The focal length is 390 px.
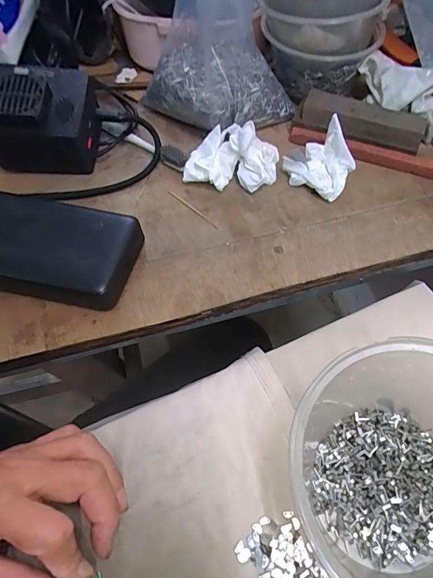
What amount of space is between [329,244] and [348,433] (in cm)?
14.7

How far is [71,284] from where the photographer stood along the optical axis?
279 mm

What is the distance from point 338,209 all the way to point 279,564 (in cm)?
26.3

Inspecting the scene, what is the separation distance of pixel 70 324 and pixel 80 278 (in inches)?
1.31

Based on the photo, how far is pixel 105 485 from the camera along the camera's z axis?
8.67 inches

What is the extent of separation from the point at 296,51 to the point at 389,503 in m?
0.376

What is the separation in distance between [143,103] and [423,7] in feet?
0.856

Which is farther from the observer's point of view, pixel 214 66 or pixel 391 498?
pixel 214 66

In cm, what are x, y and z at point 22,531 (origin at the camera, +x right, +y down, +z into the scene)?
(-9.3, 11.8, 19.4)

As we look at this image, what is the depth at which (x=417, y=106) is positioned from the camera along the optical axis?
13.48 inches

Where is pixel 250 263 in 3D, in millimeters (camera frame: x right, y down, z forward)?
(28, -18, 303)

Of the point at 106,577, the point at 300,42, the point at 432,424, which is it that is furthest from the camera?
the point at 300,42

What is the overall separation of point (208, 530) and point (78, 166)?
31.2 centimetres

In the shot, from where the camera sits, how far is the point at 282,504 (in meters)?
0.231

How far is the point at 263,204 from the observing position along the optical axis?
1.098ft

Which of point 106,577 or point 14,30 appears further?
point 14,30

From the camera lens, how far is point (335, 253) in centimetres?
30.4

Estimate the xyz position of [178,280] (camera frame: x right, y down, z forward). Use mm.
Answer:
(-26, -5, 299)

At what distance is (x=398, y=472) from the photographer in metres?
0.232

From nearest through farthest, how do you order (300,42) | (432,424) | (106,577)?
1. (106,577)
2. (432,424)
3. (300,42)

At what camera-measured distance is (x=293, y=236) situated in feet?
1.027

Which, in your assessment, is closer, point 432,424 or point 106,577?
point 106,577

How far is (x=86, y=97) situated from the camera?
33.7 centimetres
